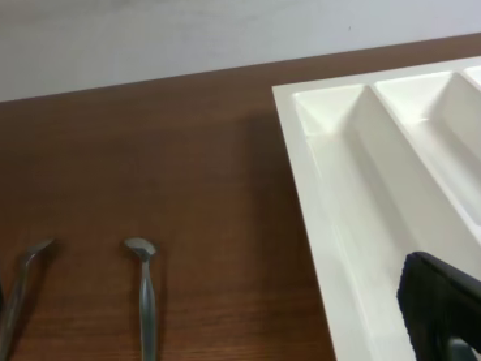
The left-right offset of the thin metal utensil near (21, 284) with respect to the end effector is 13.9 centimeters left.
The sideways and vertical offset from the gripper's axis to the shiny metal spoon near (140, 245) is 5.0 centimeters left and 15.8 centimeters down.
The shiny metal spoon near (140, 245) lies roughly 25.0 centimeters from the fingertips.
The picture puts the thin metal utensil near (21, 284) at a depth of 32.3 centimeters.
